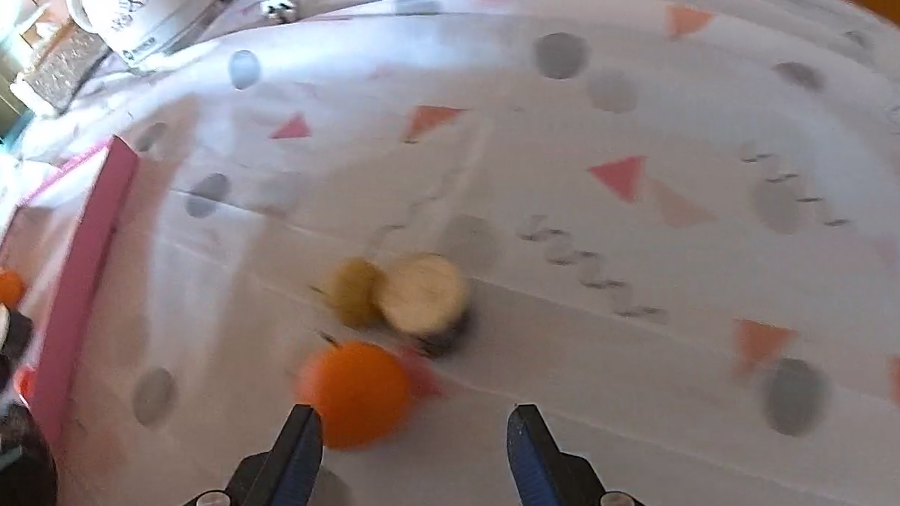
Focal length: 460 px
For my lab report, what is the width of the small yellow fruit seen at x=355, y=281? Something like 1.9 centimetres.
Which is closer: the orange seen at x=359, y=389, the small yellow fruit seen at x=355, y=281? That would be the orange.
